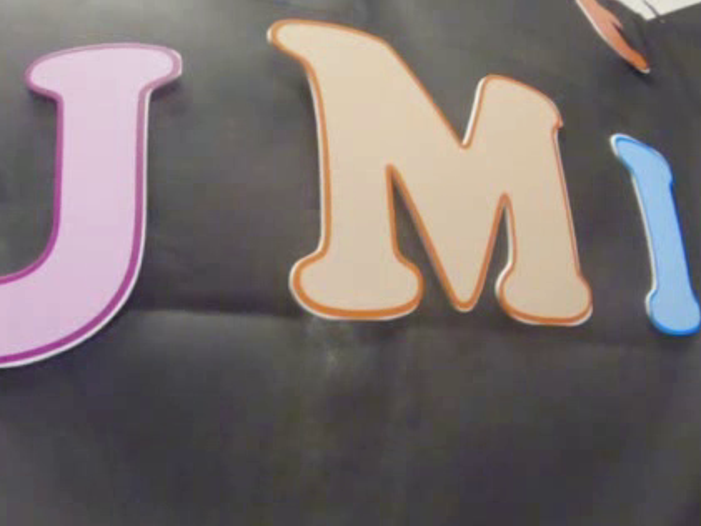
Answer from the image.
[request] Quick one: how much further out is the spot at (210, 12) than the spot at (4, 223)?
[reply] 10.2 centimeters
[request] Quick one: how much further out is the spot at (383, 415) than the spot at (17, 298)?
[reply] 5.5 centimeters
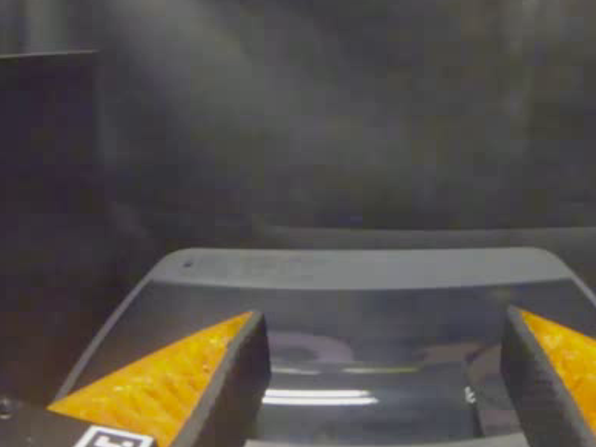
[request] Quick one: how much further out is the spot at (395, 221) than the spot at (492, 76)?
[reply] 6.9 centimeters
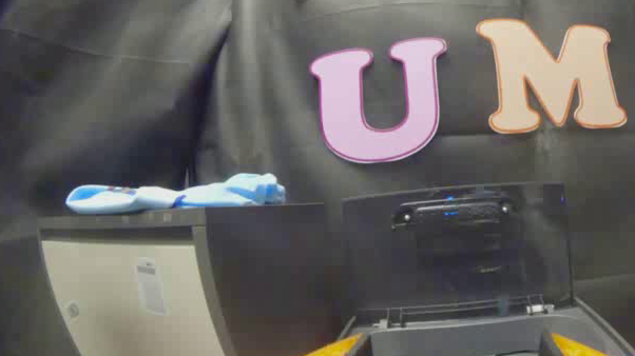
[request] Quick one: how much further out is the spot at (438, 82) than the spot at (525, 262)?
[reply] 25.6 centimeters
